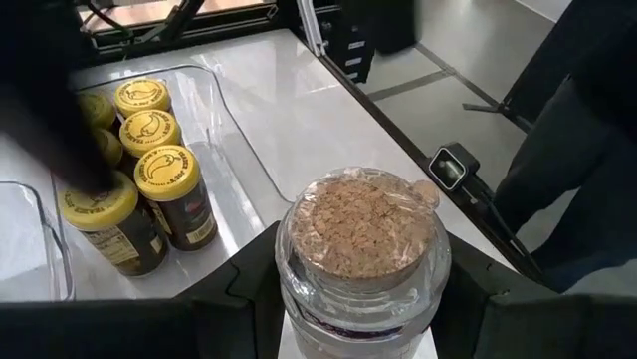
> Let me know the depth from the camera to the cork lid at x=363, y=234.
around 6.8 cm
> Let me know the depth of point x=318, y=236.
around 6.8 cm
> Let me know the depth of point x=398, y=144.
around 46.9 cm
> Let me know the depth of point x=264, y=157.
around 42.4 cm
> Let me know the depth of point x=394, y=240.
around 6.7 cm
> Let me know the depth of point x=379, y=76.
around 212.0 cm
